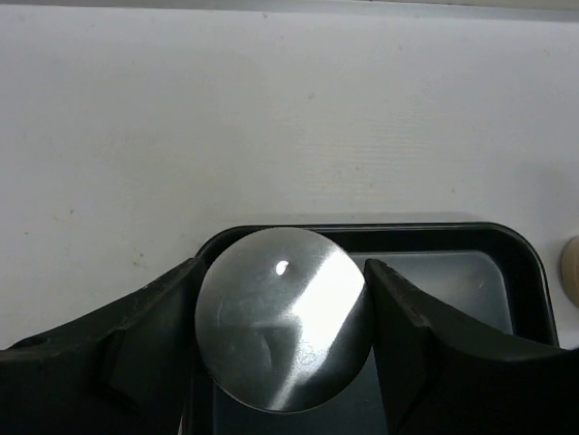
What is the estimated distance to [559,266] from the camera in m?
0.297

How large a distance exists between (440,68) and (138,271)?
0.947 ft

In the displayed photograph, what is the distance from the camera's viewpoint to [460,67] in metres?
0.340

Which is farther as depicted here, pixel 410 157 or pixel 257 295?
pixel 410 157

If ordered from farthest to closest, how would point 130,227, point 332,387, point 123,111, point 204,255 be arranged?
point 123,111 > point 130,227 > point 204,255 > point 332,387

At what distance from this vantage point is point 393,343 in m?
0.104

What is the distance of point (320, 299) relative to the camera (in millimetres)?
120

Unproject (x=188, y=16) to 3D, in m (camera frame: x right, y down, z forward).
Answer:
(-0.083, -0.165, 0.333)

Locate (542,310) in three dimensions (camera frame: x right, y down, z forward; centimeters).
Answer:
(17.0, 6.2, 26.5)

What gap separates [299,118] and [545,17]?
0.255 metres

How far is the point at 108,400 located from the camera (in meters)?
0.076

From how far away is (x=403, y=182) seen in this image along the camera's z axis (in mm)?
306

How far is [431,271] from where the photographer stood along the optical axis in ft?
0.944

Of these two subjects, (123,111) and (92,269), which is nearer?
(92,269)

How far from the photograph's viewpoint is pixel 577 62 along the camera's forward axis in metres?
0.352

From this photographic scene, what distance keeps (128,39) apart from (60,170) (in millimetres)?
118

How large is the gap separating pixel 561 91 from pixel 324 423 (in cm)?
33.3

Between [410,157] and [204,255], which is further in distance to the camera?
[410,157]

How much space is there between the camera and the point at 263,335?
0.383 feet

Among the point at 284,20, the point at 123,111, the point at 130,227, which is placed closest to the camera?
the point at 130,227

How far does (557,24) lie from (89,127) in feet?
1.353

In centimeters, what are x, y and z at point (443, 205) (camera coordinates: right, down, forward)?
(11.7, -0.9, 30.4)

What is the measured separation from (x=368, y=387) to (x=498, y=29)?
1.062 feet
